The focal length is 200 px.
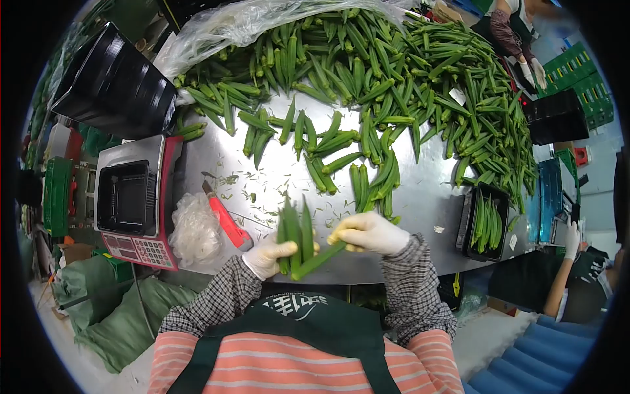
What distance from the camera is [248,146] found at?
0.418 metres

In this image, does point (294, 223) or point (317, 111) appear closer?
point (294, 223)

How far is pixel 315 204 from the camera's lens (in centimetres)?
44.6

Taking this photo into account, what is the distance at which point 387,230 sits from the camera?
0.287 m

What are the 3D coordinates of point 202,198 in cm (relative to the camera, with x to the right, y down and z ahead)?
(-27.2, 0.0, 39.9)

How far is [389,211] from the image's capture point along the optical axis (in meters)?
0.439

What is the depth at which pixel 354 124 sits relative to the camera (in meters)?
0.478

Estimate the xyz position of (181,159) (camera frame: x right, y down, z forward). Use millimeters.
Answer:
(-356, -99, 408)

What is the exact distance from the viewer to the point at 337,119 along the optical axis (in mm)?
446

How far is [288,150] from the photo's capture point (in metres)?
0.450

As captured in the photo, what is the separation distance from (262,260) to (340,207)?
0.697 ft

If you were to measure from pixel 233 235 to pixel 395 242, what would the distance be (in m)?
0.324

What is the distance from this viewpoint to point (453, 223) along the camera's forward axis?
47.4cm

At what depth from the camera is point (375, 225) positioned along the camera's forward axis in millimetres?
290

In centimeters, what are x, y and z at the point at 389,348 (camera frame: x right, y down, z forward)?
(8.6, 19.2, 19.4)

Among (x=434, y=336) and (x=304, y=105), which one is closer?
(x=434, y=336)

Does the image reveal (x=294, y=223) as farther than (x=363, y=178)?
No

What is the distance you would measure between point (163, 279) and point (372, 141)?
171.8cm

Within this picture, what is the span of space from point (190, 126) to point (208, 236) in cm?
28.0

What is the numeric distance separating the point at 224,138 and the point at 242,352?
1.462 ft

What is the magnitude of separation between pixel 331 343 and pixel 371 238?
0.158m
